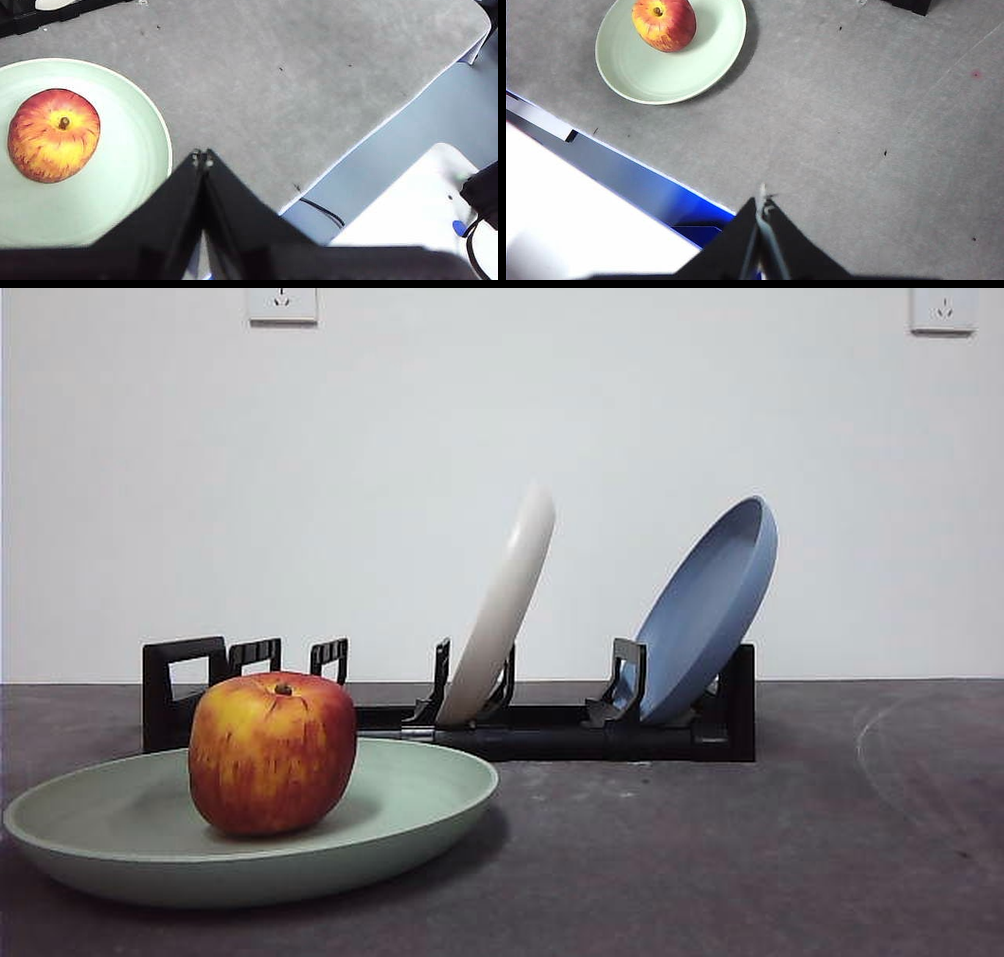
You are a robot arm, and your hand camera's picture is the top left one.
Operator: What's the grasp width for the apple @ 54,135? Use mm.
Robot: About 68 millimeters
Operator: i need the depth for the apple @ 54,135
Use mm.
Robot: About 331 millimeters
